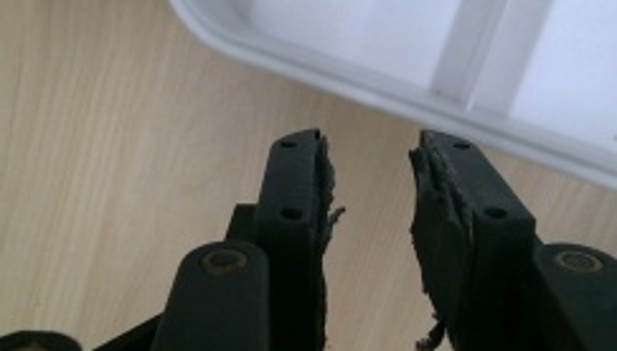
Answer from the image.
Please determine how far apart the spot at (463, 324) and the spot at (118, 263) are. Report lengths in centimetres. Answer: ~25.3 centimetres
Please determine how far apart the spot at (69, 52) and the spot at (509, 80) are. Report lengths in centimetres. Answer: ~22.2 centimetres
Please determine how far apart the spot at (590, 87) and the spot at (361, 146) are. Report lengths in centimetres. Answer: ~12.7 centimetres
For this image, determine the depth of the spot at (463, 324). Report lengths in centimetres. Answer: ~7.5 centimetres
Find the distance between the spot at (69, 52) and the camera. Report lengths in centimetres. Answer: ~27.7 centimetres
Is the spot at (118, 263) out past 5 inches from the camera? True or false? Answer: true
